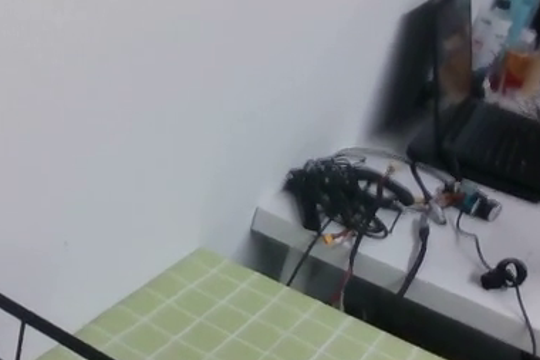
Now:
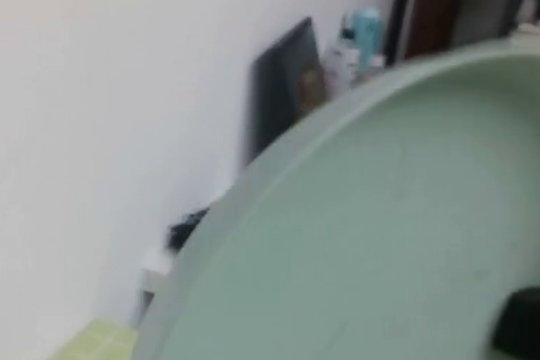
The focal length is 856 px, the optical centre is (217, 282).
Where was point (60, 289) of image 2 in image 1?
[179, 211]
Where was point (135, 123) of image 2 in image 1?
[283, 54]
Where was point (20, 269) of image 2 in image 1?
[148, 182]
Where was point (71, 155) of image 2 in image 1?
[218, 75]
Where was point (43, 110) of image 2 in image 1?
[202, 21]
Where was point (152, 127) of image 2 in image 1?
[298, 62]
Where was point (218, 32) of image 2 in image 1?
out of view
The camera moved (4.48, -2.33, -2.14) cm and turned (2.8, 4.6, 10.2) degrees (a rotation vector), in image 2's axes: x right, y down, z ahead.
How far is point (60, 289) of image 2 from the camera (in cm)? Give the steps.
In image 1: (179, 211)
Lens distortion: small
Without the rotation = (179, 211) rotated by (-2.8, -4.6, -10.2) degrees = (102, 266)
Disparity in x = 102 - 60 = 42 px
Pixels from centre = 102 - 217 = -115 px
Depth = (focal length * move right - pixels from centre * move ahead) / disparity = (856 * 4.48 - (-115) * (-2.14)) / 42 = (3834.88 - 246.1) / 42 = 3588.78 / 42 = 85.4 cm
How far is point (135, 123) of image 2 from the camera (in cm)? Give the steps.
In image 1: (283, 54)
Lens distortion: small
Without the rotation = (283, 54) rotated by (-2.8, -4.6, -10.2) degrees = (177, 96)
Disparity in x = 177 - 135 = 42 px
Pixels from centre = 177 - 217 = -40 px
Depth = (focal length * move right - pixels from centre * move ahead) / disparity = (856 * 4.48 - (-40) * (-2.14)) / 42 = (3834.88 - 85.6) / 42 = 3749.28 / 42 = 89.3 cm
